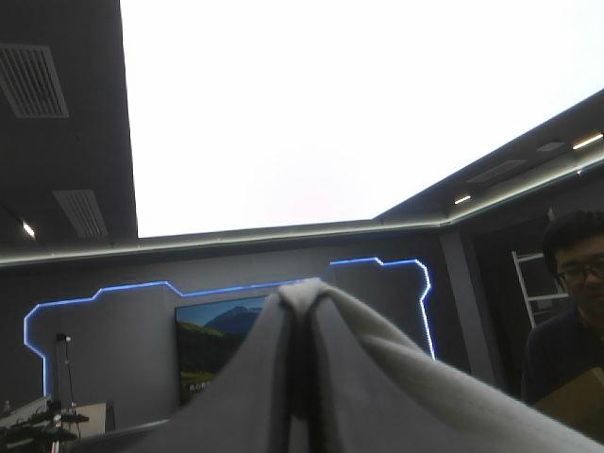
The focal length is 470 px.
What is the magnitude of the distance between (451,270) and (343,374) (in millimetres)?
7139

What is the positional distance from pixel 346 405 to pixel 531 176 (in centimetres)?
619.7

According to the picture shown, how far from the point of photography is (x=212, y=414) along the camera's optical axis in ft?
0.22

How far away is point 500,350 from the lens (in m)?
6.25

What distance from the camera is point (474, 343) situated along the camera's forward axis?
6.33 metres

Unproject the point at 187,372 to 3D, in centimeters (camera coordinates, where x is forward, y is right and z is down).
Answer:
(521.7, -123.3, 188.3)

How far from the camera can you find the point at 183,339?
5.38 metres

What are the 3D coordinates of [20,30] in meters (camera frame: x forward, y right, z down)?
(1.981, -1.168, -0.726)

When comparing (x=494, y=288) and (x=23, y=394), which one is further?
(x=494, y=288)

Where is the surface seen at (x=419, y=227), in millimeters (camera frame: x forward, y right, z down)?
(6754, 1750, 359)

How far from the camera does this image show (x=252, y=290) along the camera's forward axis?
589.5cm

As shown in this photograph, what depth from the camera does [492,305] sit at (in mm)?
6604

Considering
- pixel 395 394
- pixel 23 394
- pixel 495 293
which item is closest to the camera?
pixel 395 394

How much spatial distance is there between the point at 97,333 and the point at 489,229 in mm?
5296

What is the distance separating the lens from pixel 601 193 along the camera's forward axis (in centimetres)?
512.2

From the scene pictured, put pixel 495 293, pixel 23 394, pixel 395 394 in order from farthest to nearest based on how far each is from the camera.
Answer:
pixel 495 293 > pixel 23 394 > pixel 395 394

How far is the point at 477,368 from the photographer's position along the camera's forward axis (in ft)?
20.36

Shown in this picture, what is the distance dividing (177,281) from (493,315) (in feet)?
14.06

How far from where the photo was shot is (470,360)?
6312 mm

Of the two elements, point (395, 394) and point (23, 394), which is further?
point (23, 394)

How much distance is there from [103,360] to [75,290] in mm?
909

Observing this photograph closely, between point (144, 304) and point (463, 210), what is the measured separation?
4368 millimetres

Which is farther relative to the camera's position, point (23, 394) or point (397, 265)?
point (397, 265)
